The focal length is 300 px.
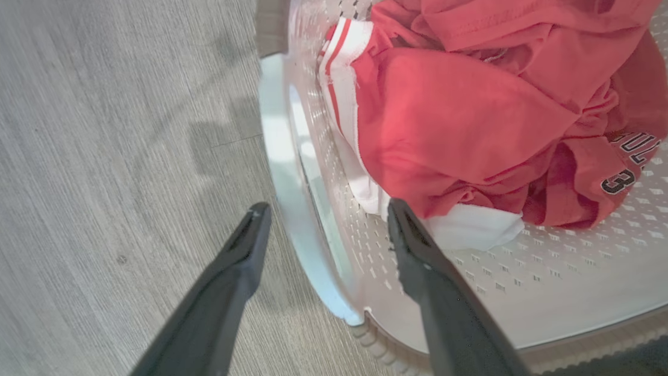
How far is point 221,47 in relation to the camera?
0.801 ft

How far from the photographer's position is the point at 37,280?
0.306 meters

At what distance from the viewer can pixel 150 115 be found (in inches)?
10.25

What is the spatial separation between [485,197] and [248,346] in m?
0.289

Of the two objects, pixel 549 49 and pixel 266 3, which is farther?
pixel 549 49

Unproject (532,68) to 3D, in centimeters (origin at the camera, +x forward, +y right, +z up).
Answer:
(18.3, 12.9, 7.8)

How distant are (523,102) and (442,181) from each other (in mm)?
74

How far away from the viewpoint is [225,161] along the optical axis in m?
0.275

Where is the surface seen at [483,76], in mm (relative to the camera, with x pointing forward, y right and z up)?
(185, 98, 72)

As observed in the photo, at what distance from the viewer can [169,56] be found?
9.66 inches

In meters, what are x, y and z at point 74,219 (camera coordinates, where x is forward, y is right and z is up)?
(0.287, -0.255, -0.031)

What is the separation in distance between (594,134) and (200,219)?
34.5cm

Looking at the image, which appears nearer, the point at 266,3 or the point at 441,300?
the point at 441,300

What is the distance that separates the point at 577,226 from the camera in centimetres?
20.6

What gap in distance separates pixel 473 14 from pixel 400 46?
4.7 cm

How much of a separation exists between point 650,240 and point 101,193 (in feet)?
1.431

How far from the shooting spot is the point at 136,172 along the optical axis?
0.903ft

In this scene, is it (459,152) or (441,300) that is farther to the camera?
(459,152)

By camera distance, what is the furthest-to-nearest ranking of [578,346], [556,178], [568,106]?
[556,178], [568,106], [578,346]

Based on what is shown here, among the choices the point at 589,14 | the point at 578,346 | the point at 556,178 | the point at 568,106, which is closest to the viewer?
the point at 578,346

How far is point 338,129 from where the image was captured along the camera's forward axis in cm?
20.1

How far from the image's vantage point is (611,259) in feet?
0.581

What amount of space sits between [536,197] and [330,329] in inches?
9.65
